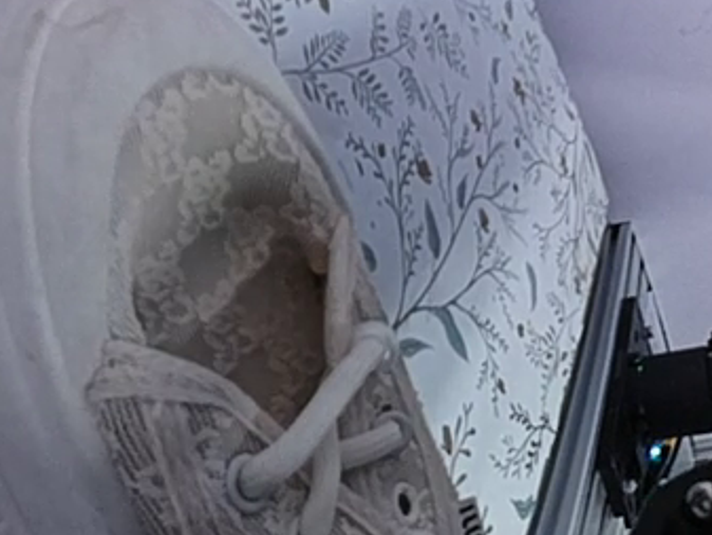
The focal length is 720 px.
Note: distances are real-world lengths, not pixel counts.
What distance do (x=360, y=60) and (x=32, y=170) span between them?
200mm

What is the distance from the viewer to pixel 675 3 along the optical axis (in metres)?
0.537

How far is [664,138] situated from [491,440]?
42.9 cm

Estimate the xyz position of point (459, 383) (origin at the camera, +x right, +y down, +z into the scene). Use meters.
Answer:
(0.041, 0.045, 0.277)

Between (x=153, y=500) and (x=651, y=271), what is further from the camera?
(x=651, y=271)

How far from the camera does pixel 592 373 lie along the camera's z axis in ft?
1.441

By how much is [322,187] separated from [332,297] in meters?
0.021

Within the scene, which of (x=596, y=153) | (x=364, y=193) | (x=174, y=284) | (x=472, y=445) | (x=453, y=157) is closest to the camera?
(x=174, y=284)

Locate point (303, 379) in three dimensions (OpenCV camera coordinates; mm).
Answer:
(-10, 22, 138)

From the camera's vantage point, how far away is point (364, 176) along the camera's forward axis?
0.250 m

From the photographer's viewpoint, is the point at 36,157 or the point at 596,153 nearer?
the point at 36,157

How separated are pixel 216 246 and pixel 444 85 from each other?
232mm

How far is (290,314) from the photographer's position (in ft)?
0.467

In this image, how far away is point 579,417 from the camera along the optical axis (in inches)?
15.57

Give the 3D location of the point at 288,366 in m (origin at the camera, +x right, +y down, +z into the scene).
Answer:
(-0.013, 0.019, 0.139)

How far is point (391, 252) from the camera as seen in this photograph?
0.254m

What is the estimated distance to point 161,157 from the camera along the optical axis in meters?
0.106

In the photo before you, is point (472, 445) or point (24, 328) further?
point (472, 445)

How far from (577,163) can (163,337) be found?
0.468 meters

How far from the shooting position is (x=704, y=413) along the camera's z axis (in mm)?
442

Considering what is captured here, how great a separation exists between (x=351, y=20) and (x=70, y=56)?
197 mm

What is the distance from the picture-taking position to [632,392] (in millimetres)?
468

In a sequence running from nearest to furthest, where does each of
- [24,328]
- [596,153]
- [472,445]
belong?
[24,328], [472,445], [596,153]
